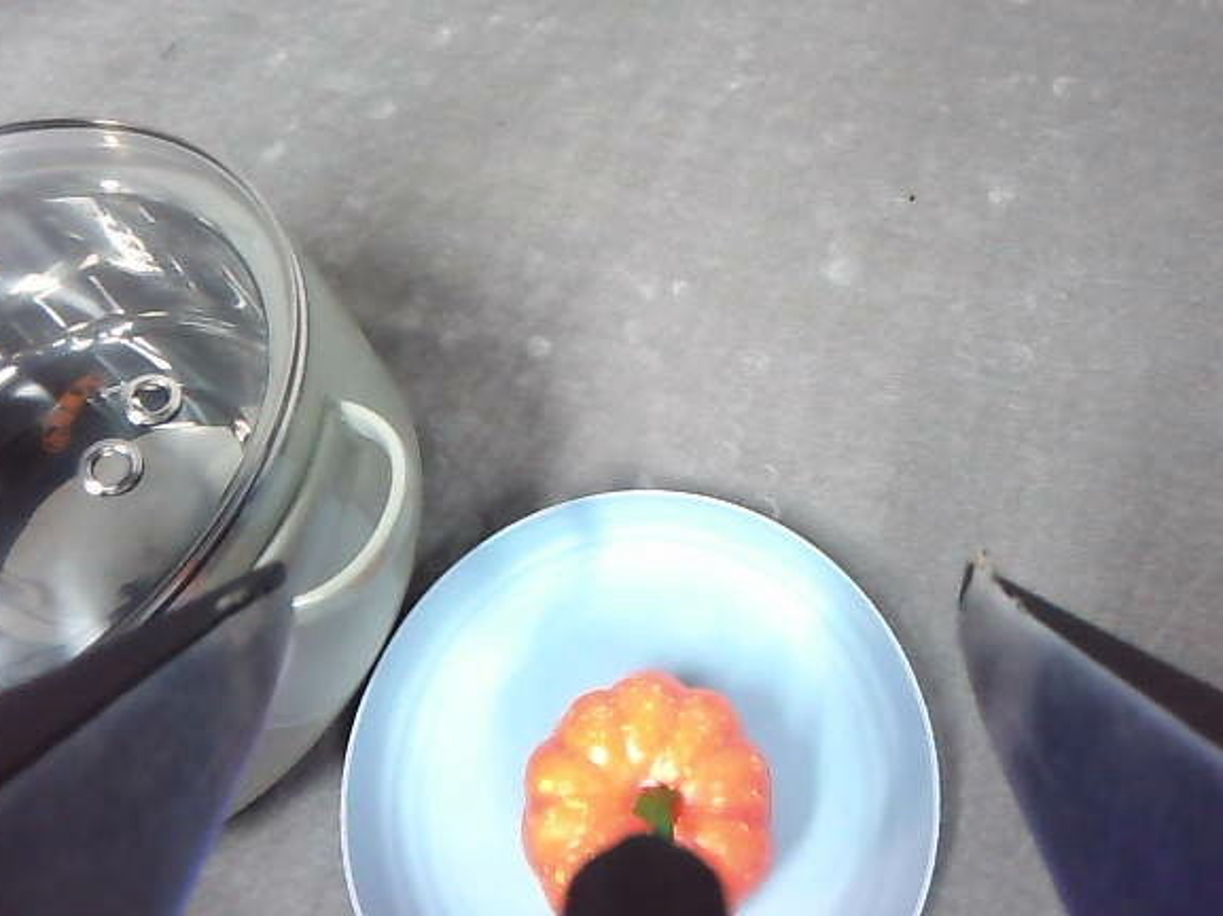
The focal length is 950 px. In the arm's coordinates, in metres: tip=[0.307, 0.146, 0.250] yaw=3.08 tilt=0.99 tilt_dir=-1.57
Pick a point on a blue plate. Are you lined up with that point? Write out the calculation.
Blue plate: at (600, 588)
Where the gripper would land if lowered straight down: (673, 845)
Offset right in the picture ≈ -0.028 m
Offset up in the picture ≈ 0.101 m
Picture right, in the arm's axes = (cos(yaw), sin(yaw)) = (cos(3.08), sin(3.08)) = (-0.998, 0.062)
Picture up, in the arm's axes = (-sin(yaw), cos(yaw)) = (-0.062, -0.998)
Move = offset right × picture right + offset up × picture up = -0.028 × (-0.998, 0.062) + 0.101 × (-0.062, -0.998) = (0.022, -0.103) m
Target = tip + move = (0.307, 0.146) + (0.022, -0.103) = (0.329, 0.043) m
Distance to move = √(0.022² + (-0.103)²) = 0.105 m
Lined up (within 0.02 m)? 0.105 ≥ 0.02, so no
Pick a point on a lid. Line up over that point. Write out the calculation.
Lid: at (119, 376)
Where the gripper would land if lowered straight down: (673, 845)
Offset right in the picture ≈ -0.224 m
Offset up in the picture ≈ 0.181 m
Picture right, in the arm's axes = (cos(yaw), sin(yaw)) = (cos(3.08), sin(3.08)) = (-0.998, 0.062)
Picture up, in the arm's axes = (-sin(yaw), cos(yaw)) = (-0.062, -0.998)
Move = offset right × picture right + offset up × picture up = -0.224 × (-0.998, 0.062) + 0.181 × (-0.062, -0.998) = (0.212, -0.195) m
Target = tip + move = (0.307, 0.146) + (0.212, -0.195) = (0.519, -0.049) m
Distance to move = √(0.212² + (-0.195)²) = 0.288 m
Lined up before moving (within 0.02 m)? 0.288 ≥ 0.02, so no
